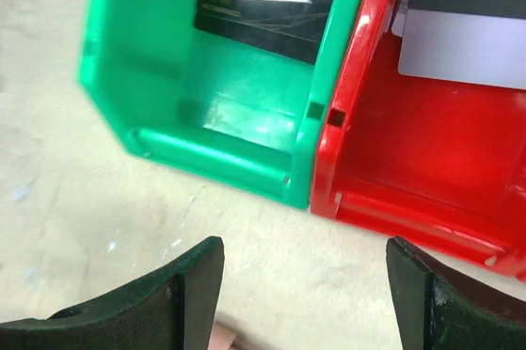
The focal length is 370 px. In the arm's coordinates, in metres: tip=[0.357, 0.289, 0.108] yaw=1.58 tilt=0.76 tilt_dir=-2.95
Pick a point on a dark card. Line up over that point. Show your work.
Dark card: at (268, 13)
Spot straight below the gripper: (323, 217)
Error right in the image: about -0.037 m
Error up in the image: about 0.119 m
Image right, in the arm's axes = (cos(yaw), sin(yaw)) = (cos(1.58), sin(1.58)) = (-0.009, 1.000)
Image up, in the arm's axes = (-sin(yaw), cos(yaw)) = (-1.000, -0.009)
Move = error right * image right + error up * image up = -0.037 * (-0.009, 1.000) + 0.119 * (-1.000, -0.009) = (-0.119, -0.038) m
Goal = tip + move = (0.357, 0.289) + (-0.119, -0.038) = (0.238, 0.251) m
Length of the move = sqrt((-0.119)^2 + (-0.038)^2) = 0.125 m
Lined up to begin with (within 0.02 m)? 0.125 >= 0.02, so no
